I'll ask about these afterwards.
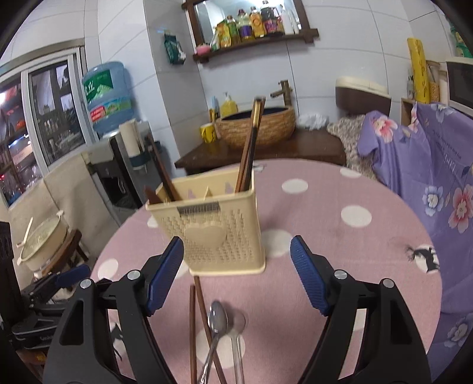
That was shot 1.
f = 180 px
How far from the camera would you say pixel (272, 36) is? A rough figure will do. about 0.67 metres
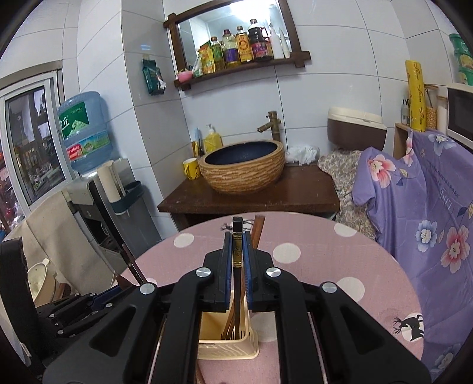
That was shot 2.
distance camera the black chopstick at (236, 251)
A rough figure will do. about 0.12 metres
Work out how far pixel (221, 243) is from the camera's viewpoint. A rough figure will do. about 0.51 metres
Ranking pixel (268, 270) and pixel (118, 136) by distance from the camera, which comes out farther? pixel (118, 136)
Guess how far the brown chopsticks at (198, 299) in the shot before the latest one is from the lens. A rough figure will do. about 0.24 metres
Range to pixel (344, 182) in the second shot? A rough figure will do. about 0.63 metres
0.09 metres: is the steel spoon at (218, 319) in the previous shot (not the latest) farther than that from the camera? yep
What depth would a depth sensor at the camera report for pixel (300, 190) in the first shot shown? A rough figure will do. about 0.44 metres
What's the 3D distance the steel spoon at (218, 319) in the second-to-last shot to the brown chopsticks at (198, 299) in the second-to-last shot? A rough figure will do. about 0.06 metres
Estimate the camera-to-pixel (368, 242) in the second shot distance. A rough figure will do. about 0.37 metres
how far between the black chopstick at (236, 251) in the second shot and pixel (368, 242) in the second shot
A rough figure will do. about 0.44 metres
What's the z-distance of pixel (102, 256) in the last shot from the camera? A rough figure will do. about 0.88 metres
